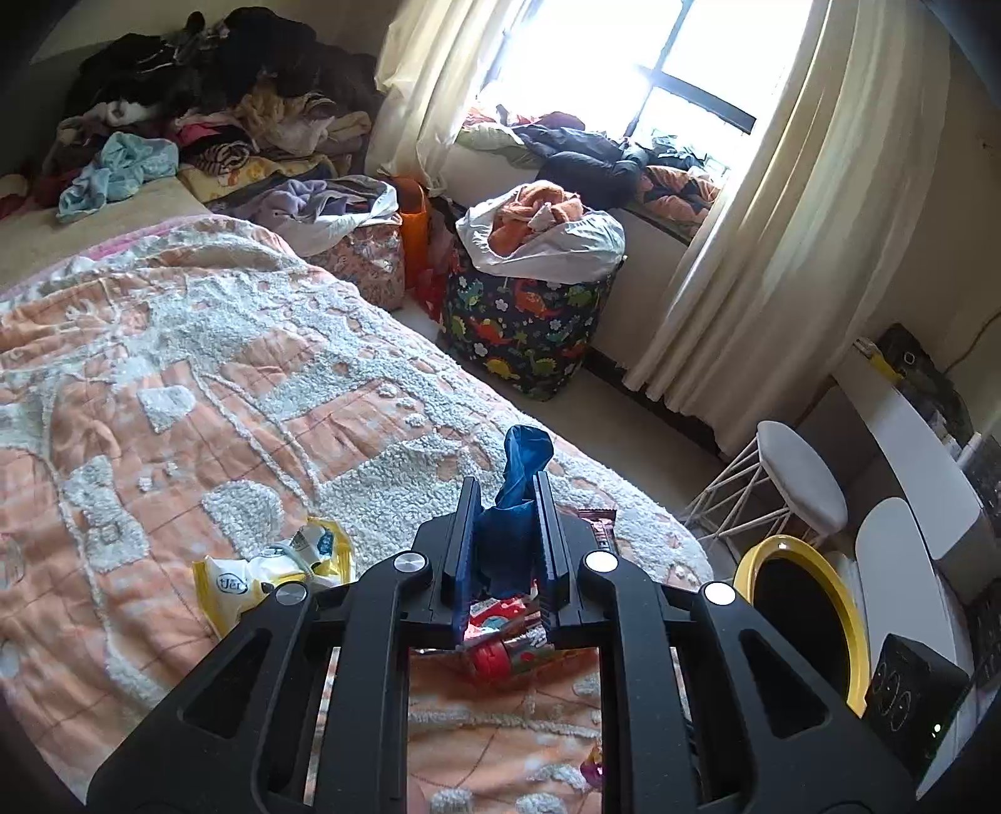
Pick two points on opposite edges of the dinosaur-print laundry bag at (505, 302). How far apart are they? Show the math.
Actual size ≈ 49.5 cm
Edges: (446, 291), (598, 319)
Size in pixels = √((598 − 446)² + (319 − 291)²) = 155 px
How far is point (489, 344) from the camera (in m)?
1.192
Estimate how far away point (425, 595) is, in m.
0.071
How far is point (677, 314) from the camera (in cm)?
112.8
